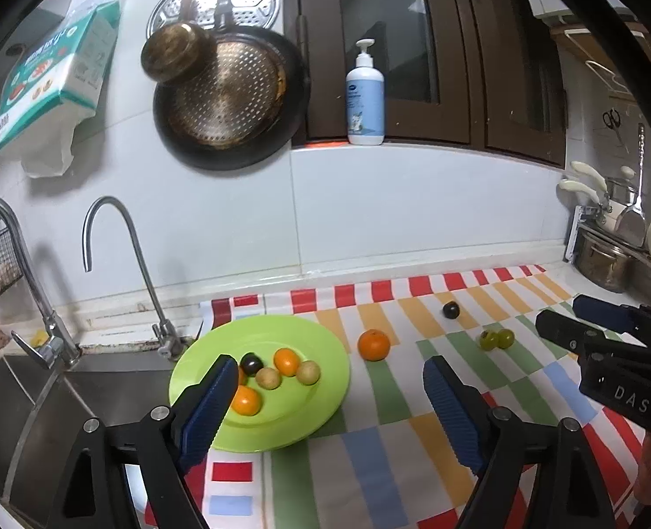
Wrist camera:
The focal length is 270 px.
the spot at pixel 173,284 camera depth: 42.1 cm
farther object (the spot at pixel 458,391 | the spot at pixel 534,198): the spot at pixel 534,198
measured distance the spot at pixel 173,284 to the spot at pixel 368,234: 34.9 cm
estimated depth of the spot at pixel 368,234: 44.7 cm
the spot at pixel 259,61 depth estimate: 26.9 cm
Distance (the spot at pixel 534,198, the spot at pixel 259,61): 60.6 cm
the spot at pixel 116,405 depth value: 26.2 cm
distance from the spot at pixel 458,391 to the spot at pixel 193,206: 41.1 cm
